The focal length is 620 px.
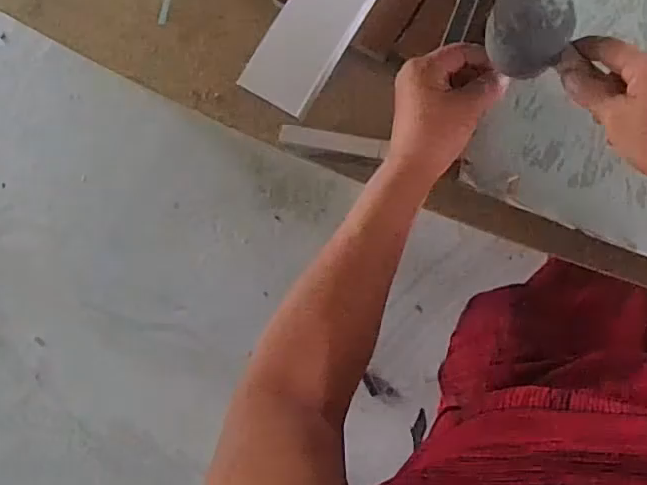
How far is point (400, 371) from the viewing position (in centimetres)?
105.4

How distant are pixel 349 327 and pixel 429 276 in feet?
2.367

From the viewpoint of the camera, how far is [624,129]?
0.334 metres

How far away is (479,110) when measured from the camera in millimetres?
446

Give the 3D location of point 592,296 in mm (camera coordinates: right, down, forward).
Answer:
(244, 55, 530)

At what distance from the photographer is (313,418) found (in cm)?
36.6

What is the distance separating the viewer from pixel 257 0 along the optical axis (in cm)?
58.5

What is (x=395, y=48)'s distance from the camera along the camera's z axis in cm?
53.6

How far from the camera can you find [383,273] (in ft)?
1.419

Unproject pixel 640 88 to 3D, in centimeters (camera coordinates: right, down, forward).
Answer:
(19.1, -9.3, 32.9)

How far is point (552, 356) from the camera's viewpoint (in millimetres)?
482

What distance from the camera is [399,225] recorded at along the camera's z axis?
1.414 feet

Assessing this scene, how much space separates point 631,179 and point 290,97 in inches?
11.60

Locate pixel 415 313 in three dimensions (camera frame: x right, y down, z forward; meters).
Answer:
(0.158, 0.124, 1.082)
